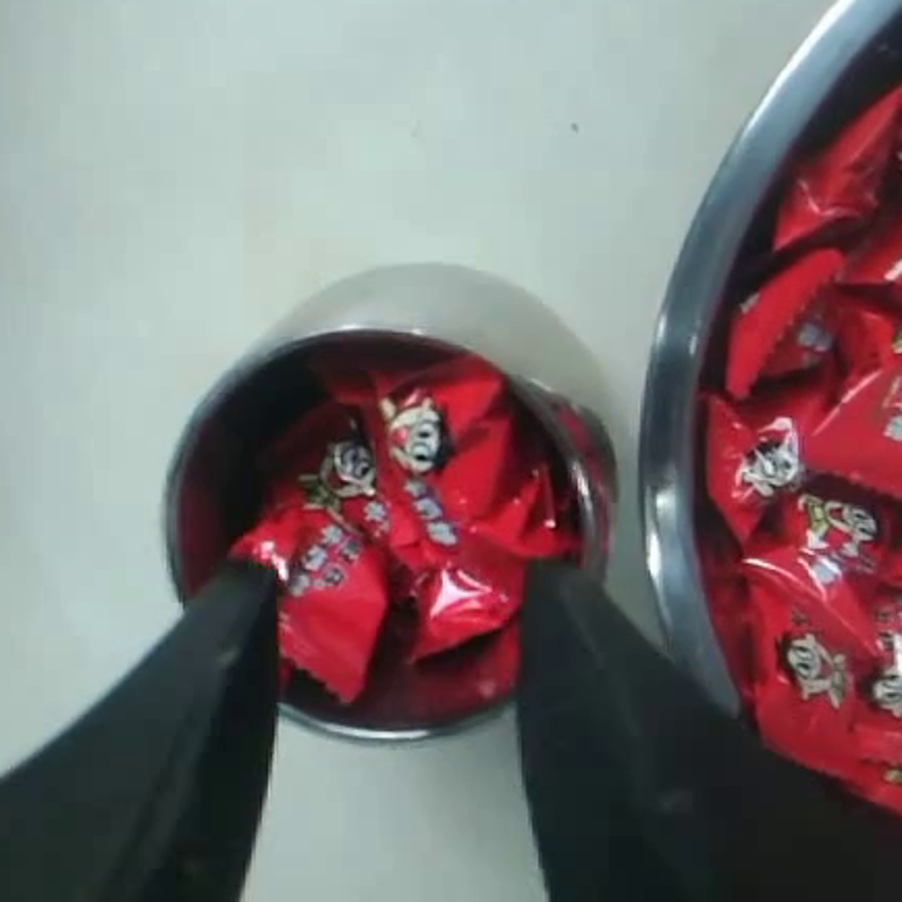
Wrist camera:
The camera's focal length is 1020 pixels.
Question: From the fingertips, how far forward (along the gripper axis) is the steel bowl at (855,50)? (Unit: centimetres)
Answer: 7.2

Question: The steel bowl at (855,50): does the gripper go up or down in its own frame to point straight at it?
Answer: up

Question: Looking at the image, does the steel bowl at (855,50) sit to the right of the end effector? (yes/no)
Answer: Yes.

